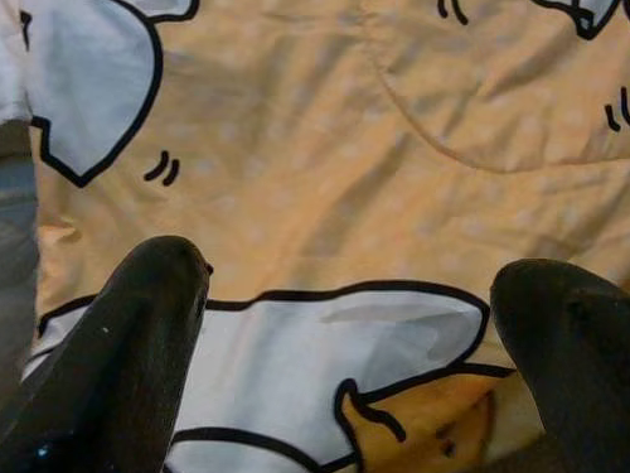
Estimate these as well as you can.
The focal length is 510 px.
Need depth of the spot at (339,27) from the camera.
A) 30.8 centimetres B) 67.3 centimetres C) 147.1 centimetres D) 321.6 centimetres
A)
From the spot at (464,420), how far is the spot at (326,141)?
A) 10.6 centimetres B) 17.6 centimetres C) 3.9 centimetres D) 6.4 centimetres
B)
How far is the spot at (326,141) from me, looking through this camera?
A) 61.5 centimetres B) 30.4 centimetres
B)
At what distance from the camera does the spot at (300,66) appear?
A) 52.2 centimetres B) 31.0 centimetres
B)
How far into the scene is the spot at (464,420), counting from the camera?
A) 17.3 centimetres B) 28.3 centimetres
B)
Length of the straight line joining the spot at (594,201) and the spot at (300,66)?
A) 34.6 centimetres B) 19.5 centimetres
B)
Compute the depth of the spot at (599,68) in camera coordinates.
A) 32.0 centimetres B) 20.0 centimetres C) 51.3 centimetres D) 12.5 centimetres
A)
distance from camera to the spot at (184,204)?
A) 29.6 centimetres B) 43.7 centimetres
A)
